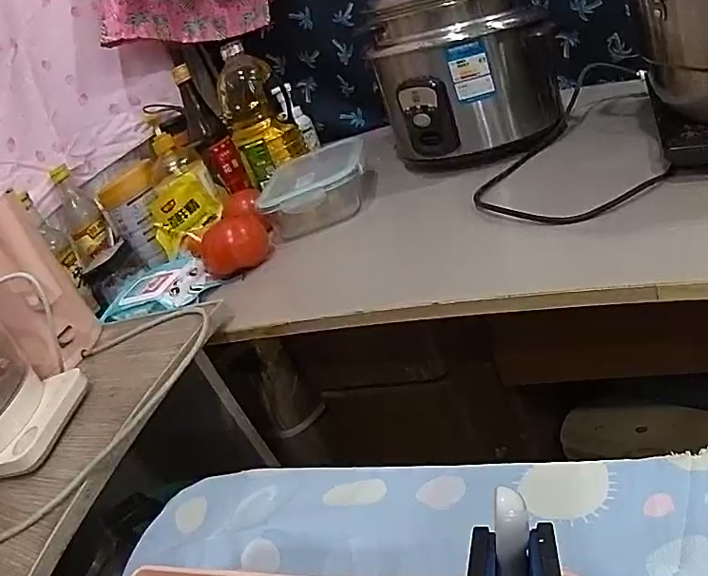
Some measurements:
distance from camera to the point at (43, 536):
43 centimetres
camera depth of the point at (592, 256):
48 centimetres
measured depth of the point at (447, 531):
34 centimetres
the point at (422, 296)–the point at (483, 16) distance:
39 centimetres
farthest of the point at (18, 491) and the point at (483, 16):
the point at (483, 16)
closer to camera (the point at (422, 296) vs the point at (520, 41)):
the point at (422, 296)
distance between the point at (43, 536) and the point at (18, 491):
12 centimetres
